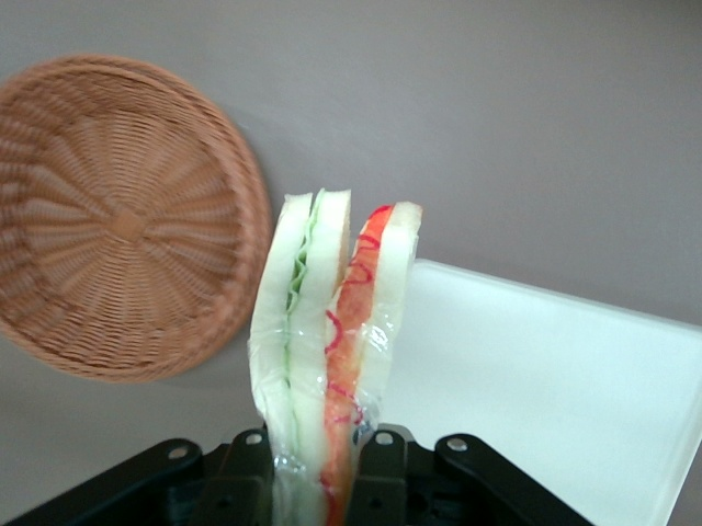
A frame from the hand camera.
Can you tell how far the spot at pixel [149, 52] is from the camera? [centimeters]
Approximately 40.5 centimeters.
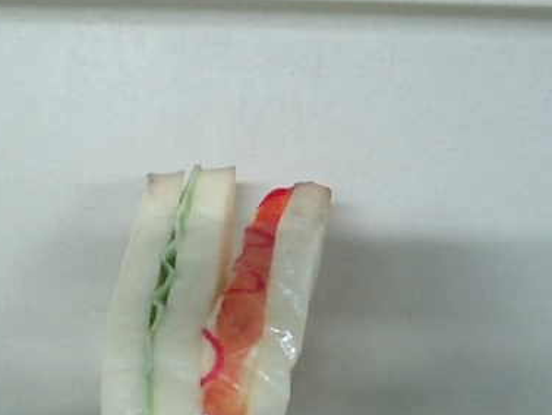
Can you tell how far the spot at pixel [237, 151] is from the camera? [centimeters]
Approximately 20.2 centimeters.
